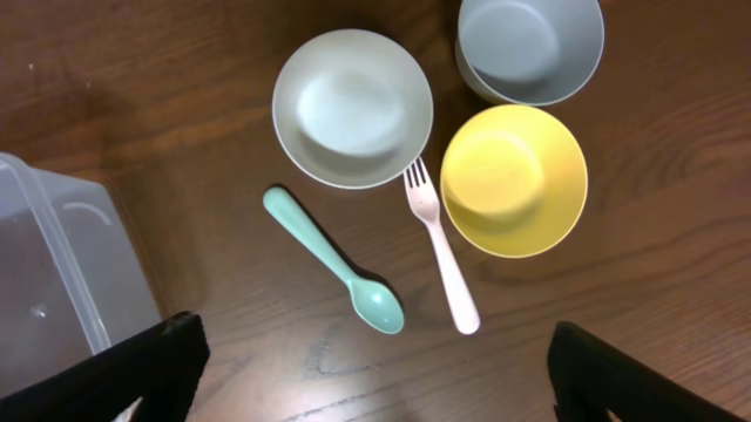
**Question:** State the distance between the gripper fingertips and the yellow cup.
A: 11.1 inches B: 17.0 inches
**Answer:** A

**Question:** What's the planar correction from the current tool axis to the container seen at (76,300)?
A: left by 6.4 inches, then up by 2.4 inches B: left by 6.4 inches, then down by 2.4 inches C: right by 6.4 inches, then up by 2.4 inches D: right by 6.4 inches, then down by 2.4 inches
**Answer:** B

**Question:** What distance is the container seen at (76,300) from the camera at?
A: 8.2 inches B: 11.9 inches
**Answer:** A

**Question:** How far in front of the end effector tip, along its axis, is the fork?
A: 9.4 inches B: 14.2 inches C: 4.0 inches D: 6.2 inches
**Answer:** A

